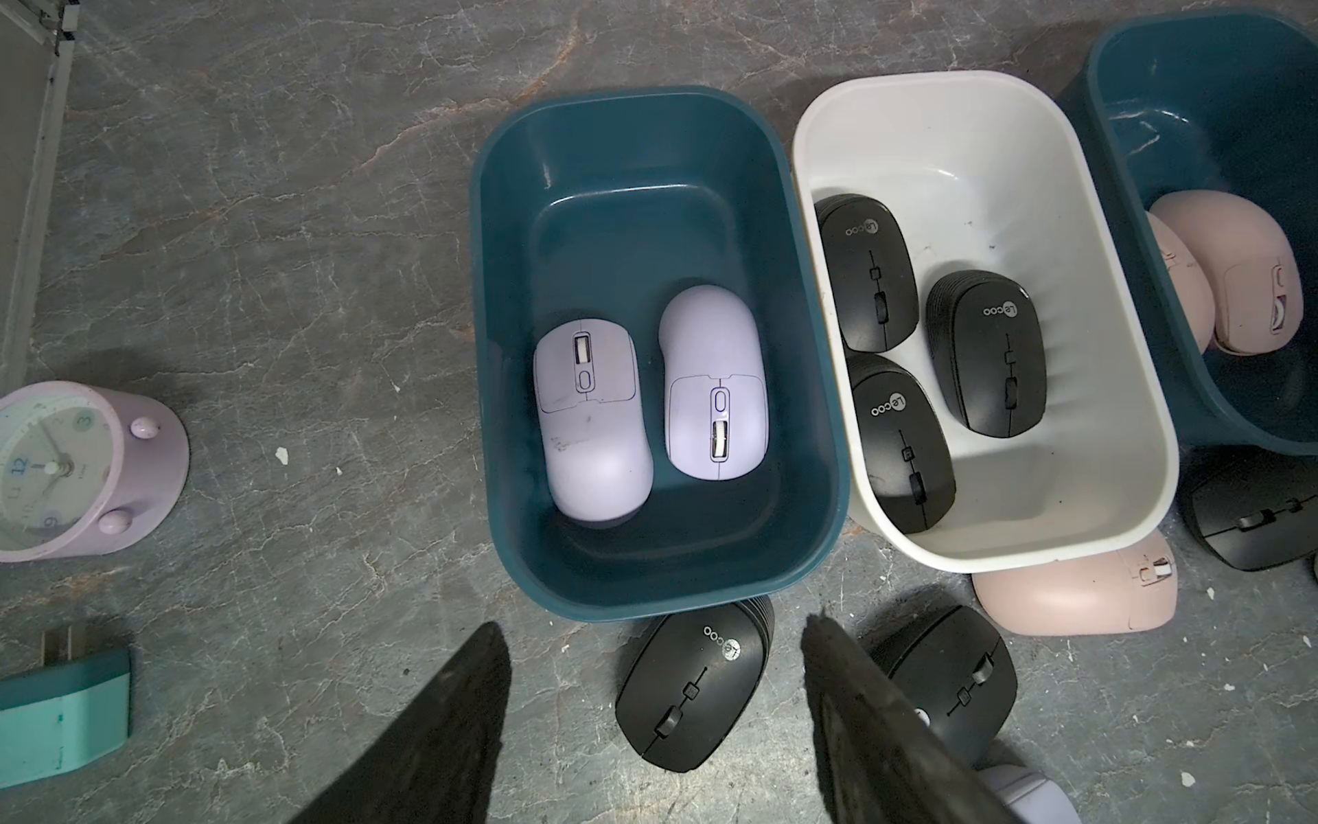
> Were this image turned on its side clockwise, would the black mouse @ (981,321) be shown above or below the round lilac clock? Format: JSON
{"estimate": "below"}
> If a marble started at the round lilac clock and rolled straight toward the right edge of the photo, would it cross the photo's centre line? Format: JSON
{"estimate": "yes"}
